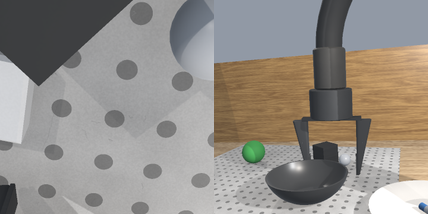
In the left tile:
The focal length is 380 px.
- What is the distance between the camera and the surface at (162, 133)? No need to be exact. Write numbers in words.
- Fourteen centimetres.
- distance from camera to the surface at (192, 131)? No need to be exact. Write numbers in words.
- Fourteen centimetres.
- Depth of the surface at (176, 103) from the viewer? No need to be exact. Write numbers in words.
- Fourteen centimetres.
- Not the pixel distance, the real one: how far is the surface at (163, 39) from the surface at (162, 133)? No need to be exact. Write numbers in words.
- Four centimetres.
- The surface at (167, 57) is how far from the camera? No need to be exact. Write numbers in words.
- Thirteen centimetres.
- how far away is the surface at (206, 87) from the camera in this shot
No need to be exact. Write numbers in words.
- Thirteen centimetres.
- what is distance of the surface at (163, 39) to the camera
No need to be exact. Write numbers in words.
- Thirteen centimetres.
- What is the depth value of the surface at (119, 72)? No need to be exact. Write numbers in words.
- Thirteen centimetres.
